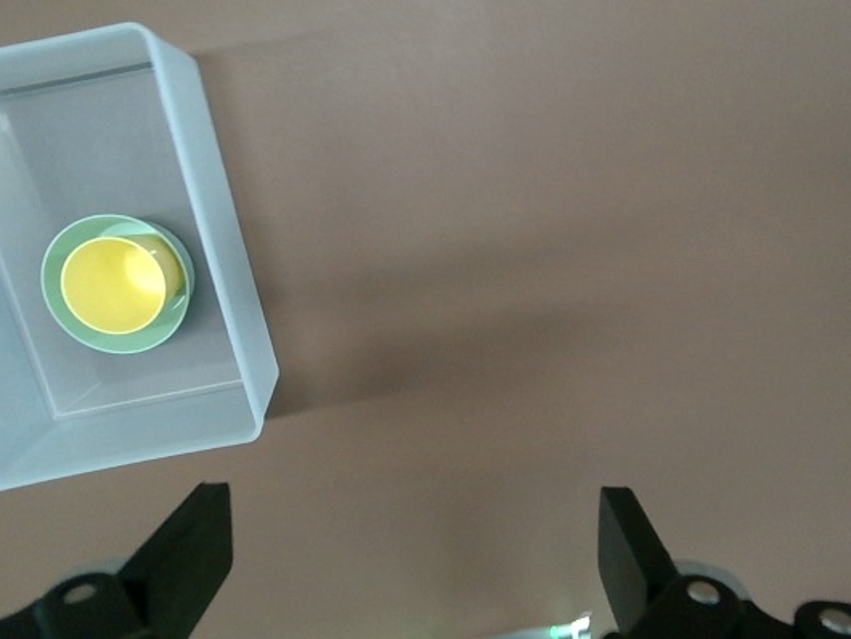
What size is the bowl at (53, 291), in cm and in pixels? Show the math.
Real span ≈ 11.6 cm
Edge pixels: (96, 350), (134, 219)
Span in pixels = √((134 − 96)² + (350 − 219)²) = 136 px
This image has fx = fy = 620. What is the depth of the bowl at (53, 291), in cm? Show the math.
Distance from the camera = focal length × real span / span in pixels = 620 × 11.6 / 136 = 52.9 cm
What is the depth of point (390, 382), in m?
0.59
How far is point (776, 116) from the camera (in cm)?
55.5
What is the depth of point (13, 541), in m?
0.61
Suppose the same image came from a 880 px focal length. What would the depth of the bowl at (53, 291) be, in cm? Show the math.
Distance from the camera = focal length × real span / span in pixels = 880 × 11.6 / 136 = 75.1 cm
